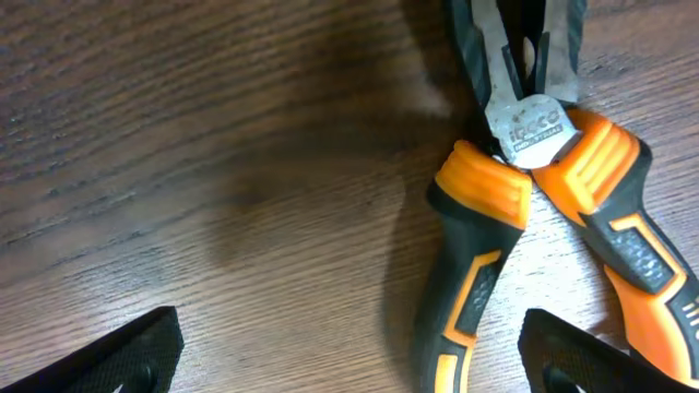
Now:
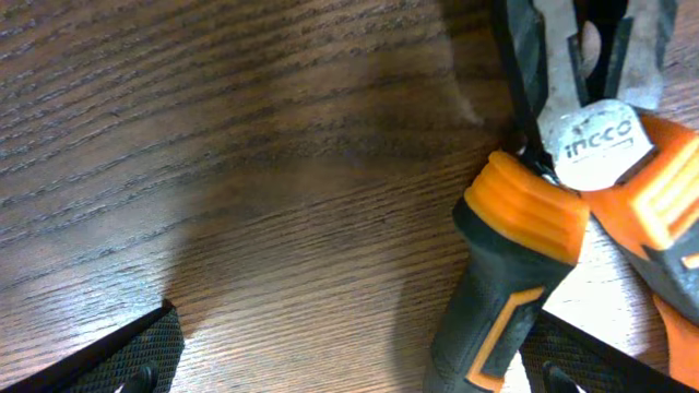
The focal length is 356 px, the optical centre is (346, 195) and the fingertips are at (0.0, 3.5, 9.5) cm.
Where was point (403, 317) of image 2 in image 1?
[390, 291]
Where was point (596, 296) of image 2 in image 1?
[556, 267]
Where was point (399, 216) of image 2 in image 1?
[383, 198]
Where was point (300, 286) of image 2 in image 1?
[300, 263]
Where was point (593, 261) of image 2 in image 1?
[551, 236]
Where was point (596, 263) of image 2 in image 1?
[554, 238]
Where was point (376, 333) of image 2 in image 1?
[367, 306]
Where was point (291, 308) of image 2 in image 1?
[292, 283]
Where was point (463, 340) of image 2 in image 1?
[439, 302]
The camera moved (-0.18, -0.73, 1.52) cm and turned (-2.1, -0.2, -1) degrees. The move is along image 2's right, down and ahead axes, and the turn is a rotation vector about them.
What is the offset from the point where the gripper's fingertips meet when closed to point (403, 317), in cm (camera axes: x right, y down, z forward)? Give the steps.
Match in image 1: (390, 291)
Lens distortion: small
Without the rotation = (390, 291) rotated by (2.1, 0.2, 1) degrees = (389, 278)
Disparity in y = 278 - 317 = -39 px
Pixels from centre = 278 - 195 = 83 px
Depth = (focal length × move down - pixels from centre × move ahead) / disparity = (356 × (-0.73) - 83 × 1.52) / (-39) = (-259.88 - 126.16) / (-39) = -386.04 / (-39) = 9.9 cm
Right of the camera = (x - centre x) × depth / focal length = (403 - 346) × 9.9 / 356 = 1.6 cm
Down from the camera = (y - centre y) × depth / focal length = (317 - 195) × 9.9 / 356 = 3.4 cm
From the fingertips = (right, down, depth) - fingertips = (1.6, 3.4, 9.9) - (0.0, 3.5, 9.5) = (1.6, -0.1, 0.4) cm
Would the fingertips close on that exact spot? yes
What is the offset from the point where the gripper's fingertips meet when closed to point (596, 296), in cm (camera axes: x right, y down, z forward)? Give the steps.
Match in image 1: (556, 267)
Lens distortion: small
Without the rotation = (556, 267) rotated by (2.1, 0.2, 1) degrees = (555, 257)
Disparity in x = 555 - 596 = -41 px
Pixels from centre = 555 - 346 = 209 px
Depth = (focal length × move right - pixels from centre × move ahead) / disparity = (356 × (-0.18) - 209 × 1.52) / (-41) = (-64.08 - 317.68) / (-41) = -381.76 / (-41) = 9.3 cm
Right of the camera ≈ 6.7 cm
Down from the camera ≈ 2.7 cm
From the fingertips = (right, down, depth) - fingertips = (6.7, 2.7, 9.3) - (0.0, 3.5, 9.5) = (6.7, -0.8, -0.2) cm
Would the fingertips close on that exact spot? no
